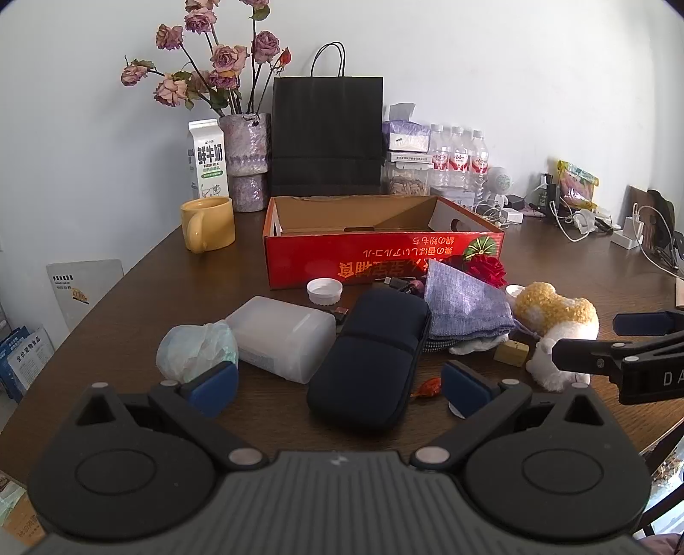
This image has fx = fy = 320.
Operator: Pick the farther one: the point at (437, 341) or the point at (487, 234).
[1] the point at (437, 341)
[2] the point at (487, 234)
Robot: [2]
Operator: Pick the farther one: the point at (71, 305) or the point at (396, 324).
[1] the point at (396, 324)
[2] the point at (71, 305)
Robot: [2]
Operator: Pick the farther one: the point at (605, 310) or the point at (209, 83).
[1] the point at (209, 83)
[2] the point at (605, 310)
Robot: [1]
Operator: how far apart the point at (71, 305) and the point at (104, 205)
[1] 0.149 m
[2] 0.480 m
[3] 0.267 m
Robot: [2]
